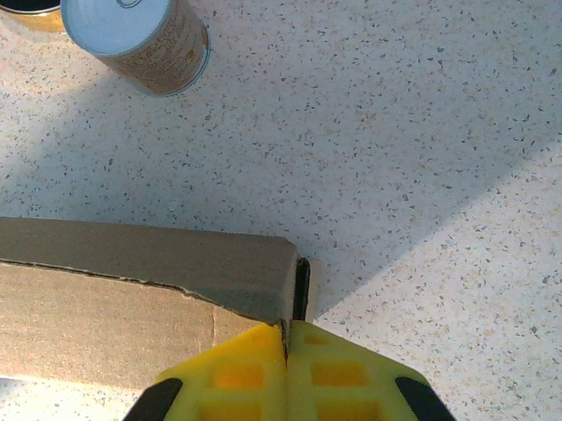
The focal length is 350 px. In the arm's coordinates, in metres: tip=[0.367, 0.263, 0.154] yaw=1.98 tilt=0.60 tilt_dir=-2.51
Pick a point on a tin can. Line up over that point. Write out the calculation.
Tin can: pixel (140, 39)
Going straight down, the gripper lands at: (317, 292)
Error right in the image ≈ -0.100 m
Error up in the image ≈ 0.154 m
Image right, in the arm's axes = (cos(yaw), sin(yaw)) = (cos(1.98), sin(1.98)) = (-0.398, 0.917)
Image up, in the arm's axes = (-sin(yaw), cos(yaw)) = (-0.917, -0.398)
Move = error right · image right + error up · image up = -0.100 · (-0.398, 0.917) + 0.154 · (-0.917, -0.398) = (-0.101, -0.153) m
Target = tip + move = (0.367, 0.263) + (-0.101, -0.153) = (0.266, 0.110) m
Length of the move = √((-0.101)² + (-0.153)²) = 0.183 m
Lined up already (within 0.02 m)? 0.183 ≥ 0.02, so no
